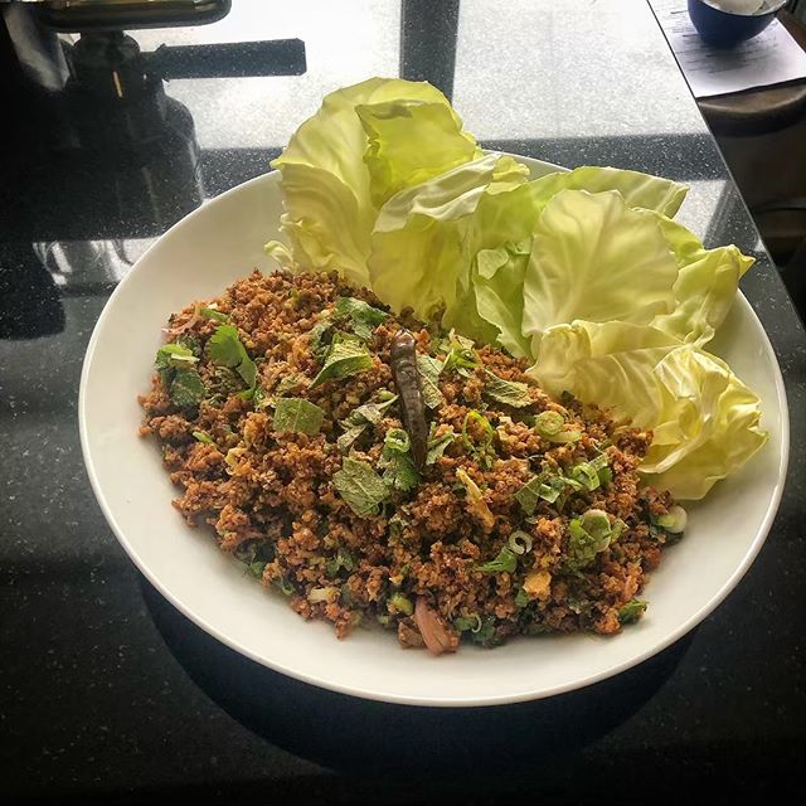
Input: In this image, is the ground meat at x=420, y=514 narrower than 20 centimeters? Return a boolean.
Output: True
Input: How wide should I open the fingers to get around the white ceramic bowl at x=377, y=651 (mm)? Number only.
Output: 265
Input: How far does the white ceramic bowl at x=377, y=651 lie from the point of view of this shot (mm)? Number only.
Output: 515
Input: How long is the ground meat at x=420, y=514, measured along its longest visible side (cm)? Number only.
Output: 21.0
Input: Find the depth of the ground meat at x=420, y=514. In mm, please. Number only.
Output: 514
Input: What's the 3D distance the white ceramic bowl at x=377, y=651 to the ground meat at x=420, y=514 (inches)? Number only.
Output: 2.2
